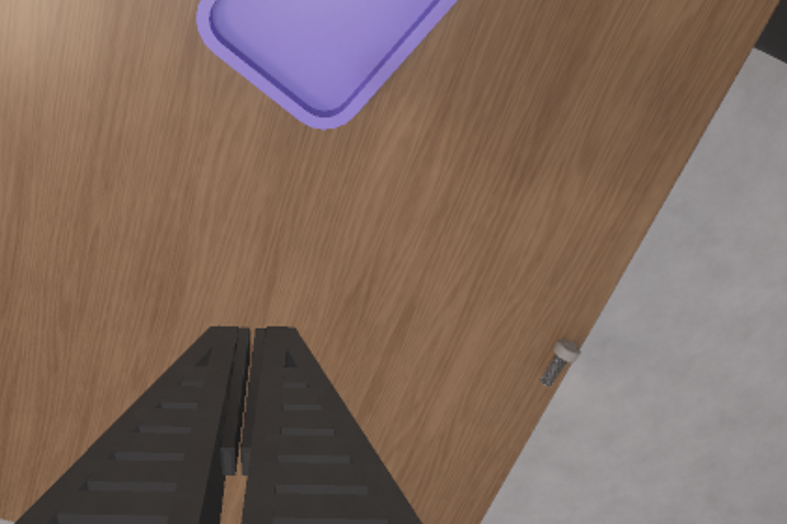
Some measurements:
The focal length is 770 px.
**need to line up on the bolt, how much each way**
Correction is 16.2 cm to the right and 22.0 cm down.

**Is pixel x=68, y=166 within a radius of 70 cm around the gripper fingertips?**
Yes

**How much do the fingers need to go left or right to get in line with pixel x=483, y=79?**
Roughly 9.8 cm to the right.

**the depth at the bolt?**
Its depth is about 47.3 cm.

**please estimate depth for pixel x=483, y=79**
40.5 cm.

